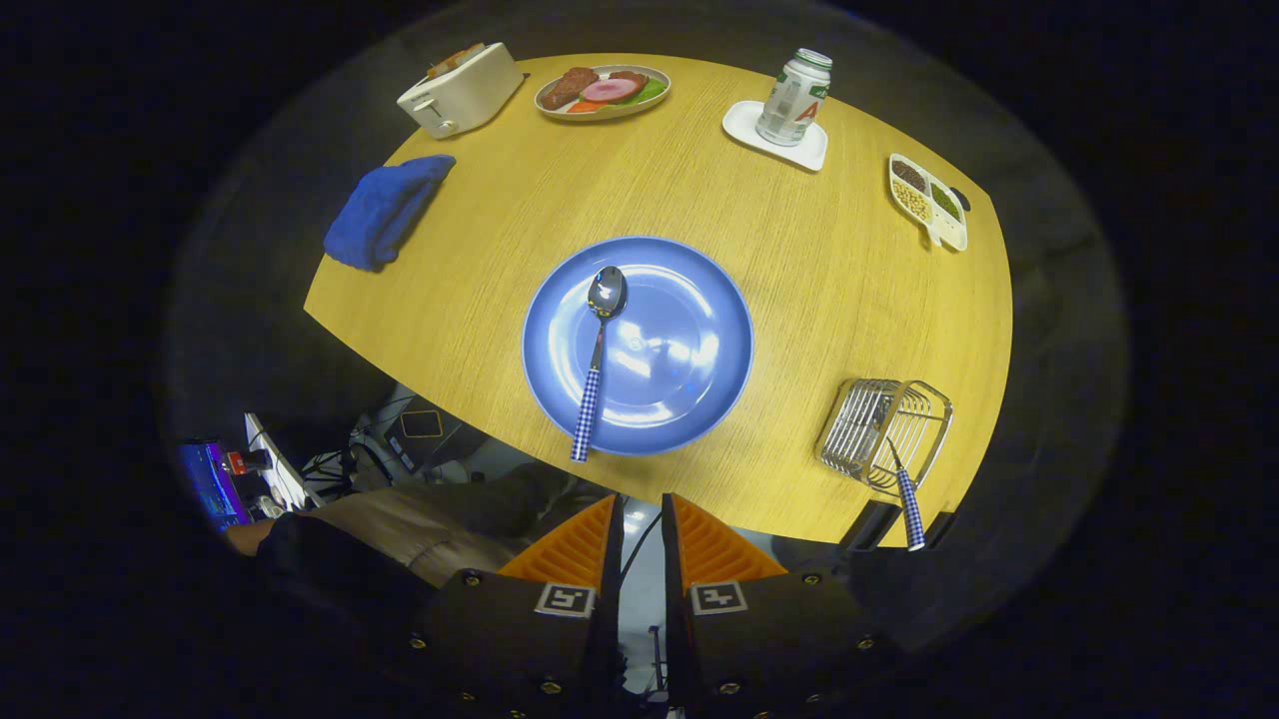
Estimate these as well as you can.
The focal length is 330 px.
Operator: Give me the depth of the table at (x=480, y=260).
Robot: 31.3 cm.
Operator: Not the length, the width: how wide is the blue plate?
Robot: 20.4 cm.
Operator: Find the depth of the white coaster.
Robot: 29.1 cm.
